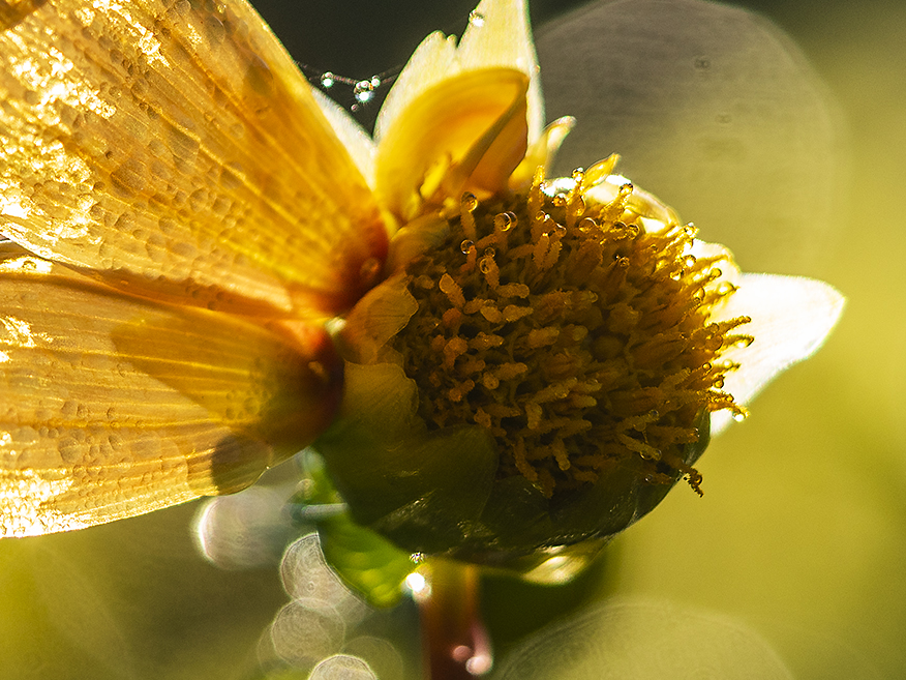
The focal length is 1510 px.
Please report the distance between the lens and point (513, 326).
68 mm
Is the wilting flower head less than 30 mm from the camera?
No
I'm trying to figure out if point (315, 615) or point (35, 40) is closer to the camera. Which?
Point (35, 40)
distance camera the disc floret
69 mm
